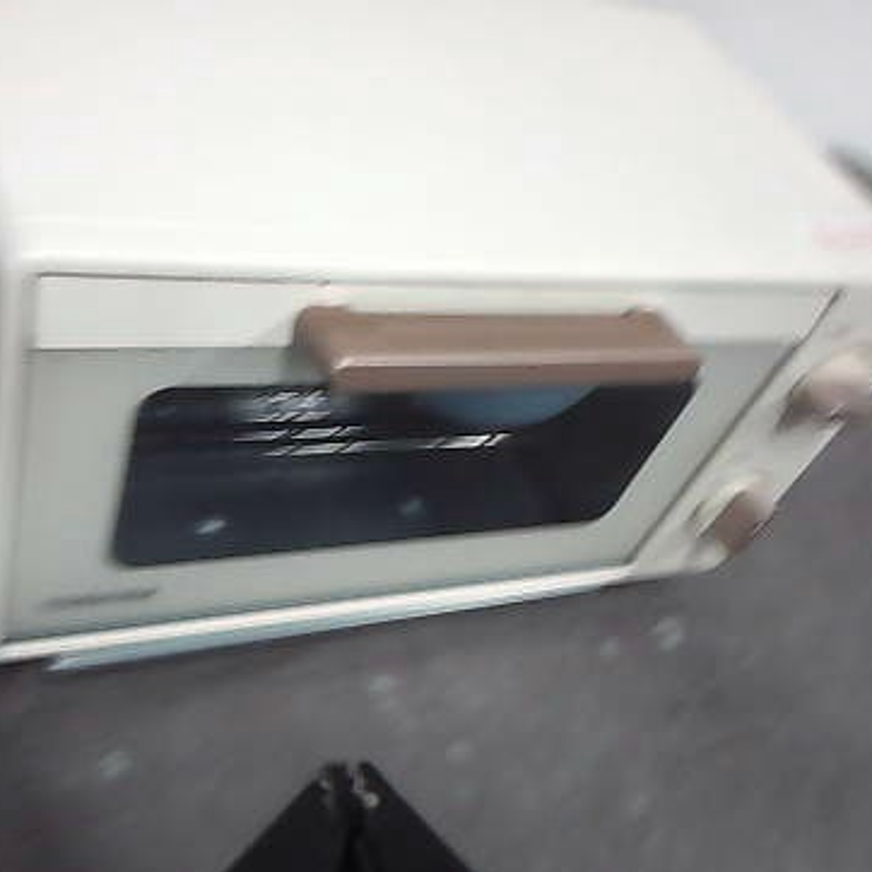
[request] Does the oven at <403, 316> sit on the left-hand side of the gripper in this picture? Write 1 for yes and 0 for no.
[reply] 0
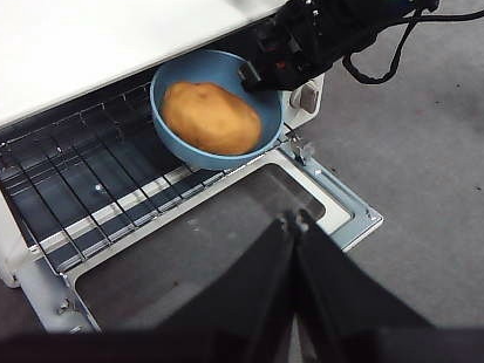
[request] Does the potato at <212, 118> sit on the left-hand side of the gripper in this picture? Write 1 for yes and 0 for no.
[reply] 1
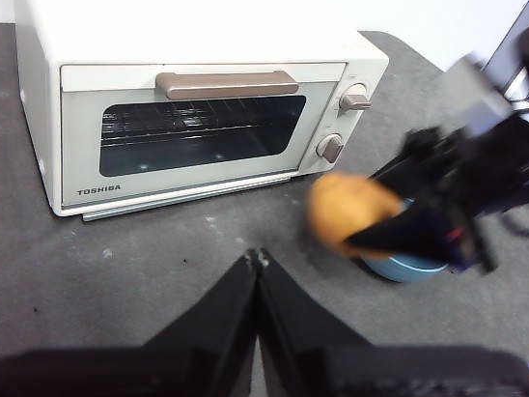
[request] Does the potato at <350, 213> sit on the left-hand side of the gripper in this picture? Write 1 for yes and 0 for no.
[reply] 0
